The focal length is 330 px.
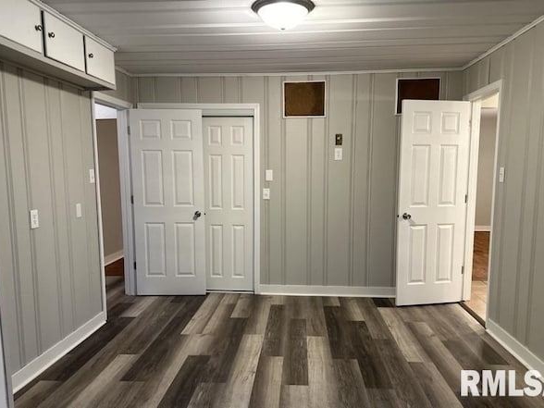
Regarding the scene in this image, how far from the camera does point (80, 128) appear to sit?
2.77 meters

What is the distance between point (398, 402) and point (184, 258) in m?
2.49

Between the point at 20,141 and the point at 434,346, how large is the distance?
130 inches

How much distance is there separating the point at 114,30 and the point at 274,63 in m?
1.41

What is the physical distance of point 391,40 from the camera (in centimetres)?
262

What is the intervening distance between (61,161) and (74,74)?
2.12 ft

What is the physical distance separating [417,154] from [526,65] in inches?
42.1

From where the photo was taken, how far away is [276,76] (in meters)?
3.55

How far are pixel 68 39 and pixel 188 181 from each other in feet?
5.47

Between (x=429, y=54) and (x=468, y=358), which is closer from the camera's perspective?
(x=468, y=358)

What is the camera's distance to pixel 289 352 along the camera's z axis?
254 centimetres

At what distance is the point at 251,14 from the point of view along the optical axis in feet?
7.13

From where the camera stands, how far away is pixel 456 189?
130 inches

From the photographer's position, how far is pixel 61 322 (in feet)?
8.32

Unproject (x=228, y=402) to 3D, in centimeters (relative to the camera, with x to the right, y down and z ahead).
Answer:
(-26, 118, 199)

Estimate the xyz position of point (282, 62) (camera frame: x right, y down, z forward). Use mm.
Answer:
(103, -1354, 3196)

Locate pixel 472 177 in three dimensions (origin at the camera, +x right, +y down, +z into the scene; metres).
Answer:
(2.02, -0.27, 3.34)

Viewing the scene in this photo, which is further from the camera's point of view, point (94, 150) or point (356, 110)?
point (356, 110)

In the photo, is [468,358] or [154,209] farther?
[154,209]

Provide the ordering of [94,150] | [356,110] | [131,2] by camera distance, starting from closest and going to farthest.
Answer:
1. [131,2]
2. [94,150]
3. [356,110]

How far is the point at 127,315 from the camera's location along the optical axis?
10.6ft

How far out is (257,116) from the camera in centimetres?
360

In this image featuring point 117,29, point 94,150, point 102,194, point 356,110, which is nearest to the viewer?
point 117,29
